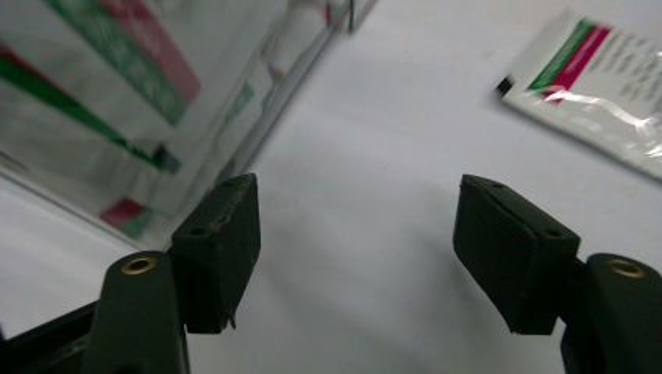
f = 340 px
How much farther than the box wall at pixel (156, 94) is the point at (409, 256) from the camera? A rough figure will do. Use a full sentence.
Answer:
Relative to the camera, the point at (409, 256) is deeper than the box wall at pixel (156, 94) by 35 mm.
Say the depth of the sachet at pixel (601, 86). A rough figure will do. Use a full sentence.
Answer:
From the lens, the sachet at pixel (601, 86) is about 137 mm away.
Of the two, the point at (64, 208) and the point at (66, 39), which one is farther back? Use a full sentence.
Answer:
Of the point at (64, 208) and the point at (66, 39), the one sitting further away is the point at (64, 208).
